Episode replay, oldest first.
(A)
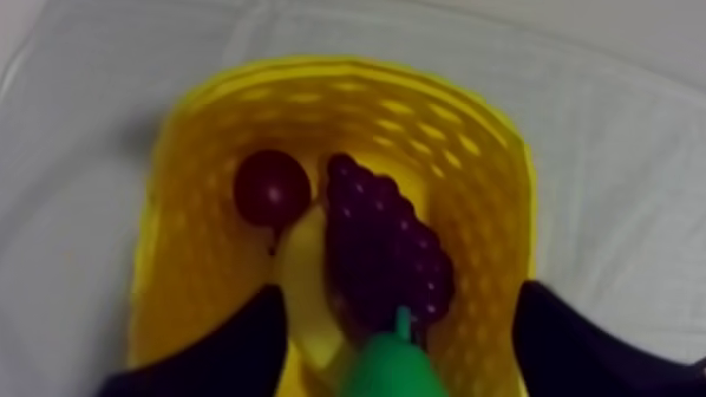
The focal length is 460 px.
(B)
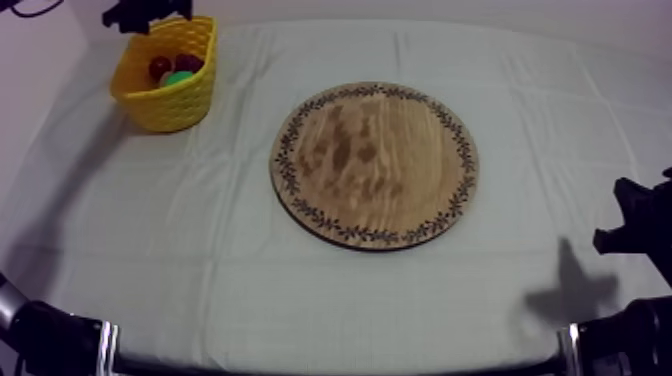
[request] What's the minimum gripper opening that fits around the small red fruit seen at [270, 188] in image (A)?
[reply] 52 mm
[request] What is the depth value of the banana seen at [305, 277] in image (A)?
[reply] 278 mm
